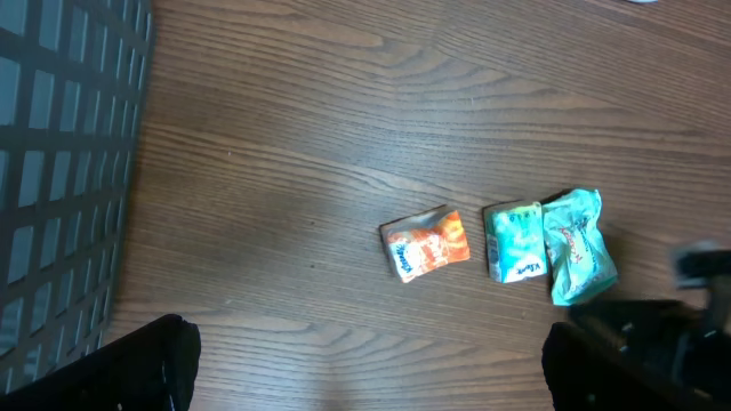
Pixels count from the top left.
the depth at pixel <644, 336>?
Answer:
The camera is separated from pixel <644, 336> by 31.4 centimeters.
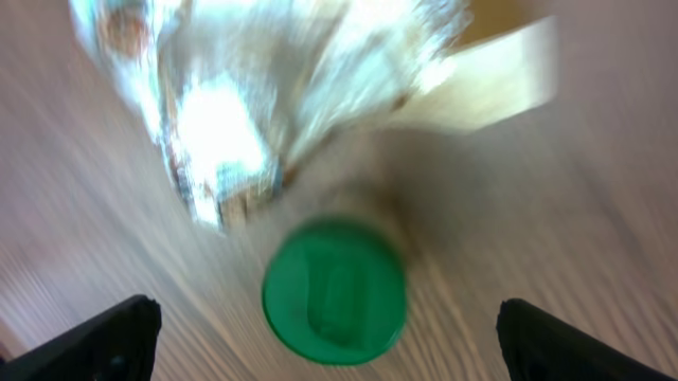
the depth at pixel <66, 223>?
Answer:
The camera is separated from pixel <66, 223> by 26.0 centimeters.
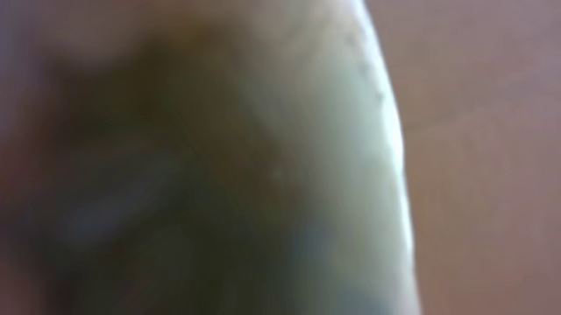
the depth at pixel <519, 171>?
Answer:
The camera is separated from pixel <519, 171> by 24.9 centimeters.
